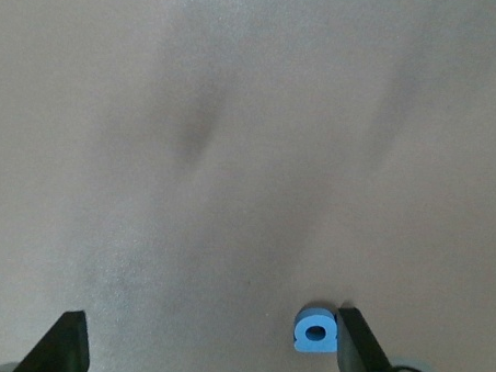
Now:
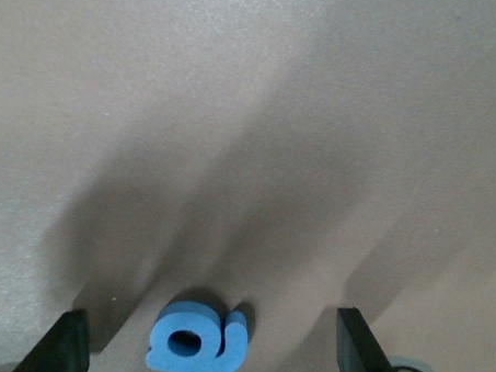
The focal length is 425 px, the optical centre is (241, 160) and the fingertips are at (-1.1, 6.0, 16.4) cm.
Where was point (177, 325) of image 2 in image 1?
[309, 323]
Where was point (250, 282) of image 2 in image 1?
[347, 290]
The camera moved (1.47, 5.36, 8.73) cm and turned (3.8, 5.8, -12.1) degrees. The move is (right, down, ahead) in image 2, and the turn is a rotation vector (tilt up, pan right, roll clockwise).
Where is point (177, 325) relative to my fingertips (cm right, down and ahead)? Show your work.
In image 1: (309, 323)
Lens distortion: small
Without the rotation = (309, 323) rotated by (-3.8, -5.8, 12.1) degrees = (228, 361)
Parallax in x = 228 − 177 = 51 px
Pixels from centre = 228 − 241 = -13 px
Depth = (focal length × move right − pixels from centre × move ahead) ÷ parallax = (425 × 1.47 − (-13) × 8.73) ÷ 51 = (624.75 − (-113.49)) ÷ 51 = 738.24 ÷ 51 = 14.5 cm
Right of the camera = (x − centre x) × depth ÷ focal length = (177 − 241) × 14.5 ÷ 425 = -2.2 cm
Down from the camera = (y − centre y) × depth ÷ focal length = (325 − 160) × 14.5 ÷ 425 = 5.6 cm
Offset = (right, down, depth) − fingertips = (-2.2, 5.6, 14.5) − (-1.1, 6.0, 16.4) = (-1.1, -0.4, -1.9) cm
Between the fingers? yes
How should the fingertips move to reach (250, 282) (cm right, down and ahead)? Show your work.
In image 1: (347, 290)
Lens distortion: small
Without the rotation = (347, 290) rotated by (-3.8, -5.8, 12.1) degrees = (272, 334)
Parallax in y = 334 − 282 = 52 px
Pixels from centre = 334 − 160 = 174 px
Depth = (focal length × move down − pixels from centre × move ahead) ÷ parallax = (425 × 5.36 − 174 × 8.73) ÷ 52 = (2278 − 1519.02) ÷ 52 = 758.98 ÷ 52 = 14.6 cm
Right of the camera = (x − centre x) × depth ÷ focal length = (250 − 241) × 14.6 ÷ 425 = 0.3 cm
Down from the camera = (y − centre y) × depth ÷ focal length = (282 − 160) × 14.6 ÷ 425 = 4.2 cm
Offset = (right, down, depth) − fingertips = (0.3, 4.2, 14.6) − (-1.1, 6.0, 16.4) = (1.4, -1.8, -1.8) cm
Between the fingers? no
